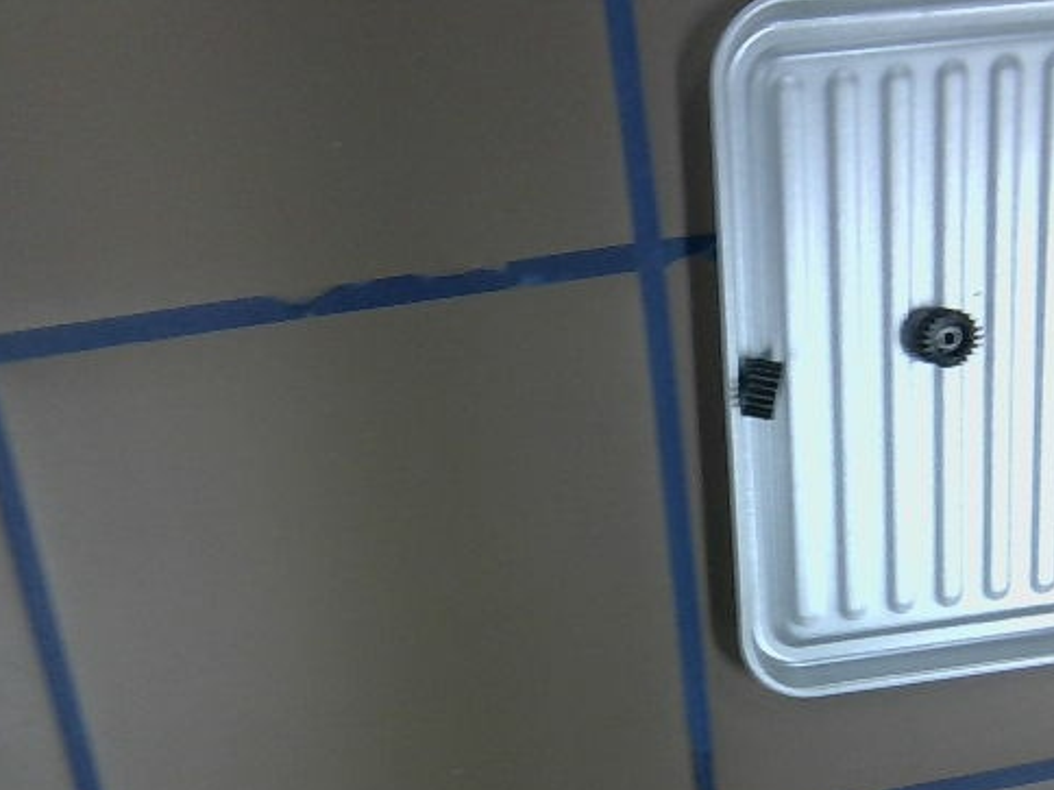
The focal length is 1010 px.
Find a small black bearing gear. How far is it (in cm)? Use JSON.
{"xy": [937, 336], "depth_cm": 37.4}
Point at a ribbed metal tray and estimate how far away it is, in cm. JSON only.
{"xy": [1024, 157], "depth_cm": 37.0}
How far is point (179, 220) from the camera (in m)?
0.349
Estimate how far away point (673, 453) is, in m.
0.386
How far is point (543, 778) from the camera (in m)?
0.416
